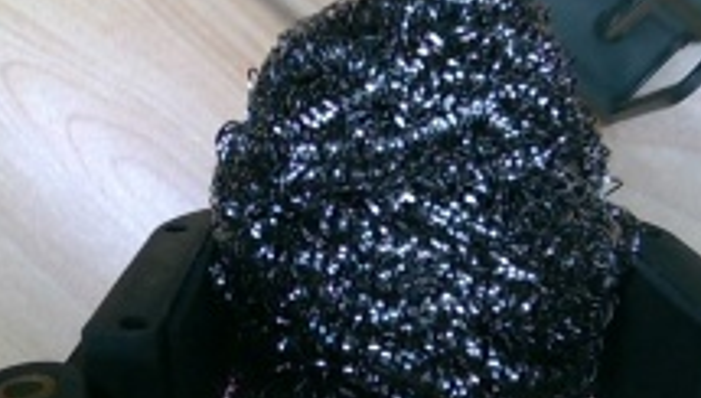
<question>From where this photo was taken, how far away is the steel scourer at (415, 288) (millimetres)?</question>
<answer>Approximately 69mm</answer>
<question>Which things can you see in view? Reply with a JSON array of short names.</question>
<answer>["metal scouring ball", "black gripper jaws", "pale wood-grain surface", "dark greenish object in the top right corner"]</answer>
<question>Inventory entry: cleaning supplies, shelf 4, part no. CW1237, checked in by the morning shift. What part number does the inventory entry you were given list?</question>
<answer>Part no. CW1237</answer>
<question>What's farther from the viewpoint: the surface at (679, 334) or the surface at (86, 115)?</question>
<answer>The surface at (86, 115)</answer>
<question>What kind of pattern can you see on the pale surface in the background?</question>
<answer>It has a curving wood-grain pattern.</answer>
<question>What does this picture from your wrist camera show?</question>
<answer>A shiny, dark metallic scouring ball sits between black gripper jaws, above a pale wood-grain surface.</answer>
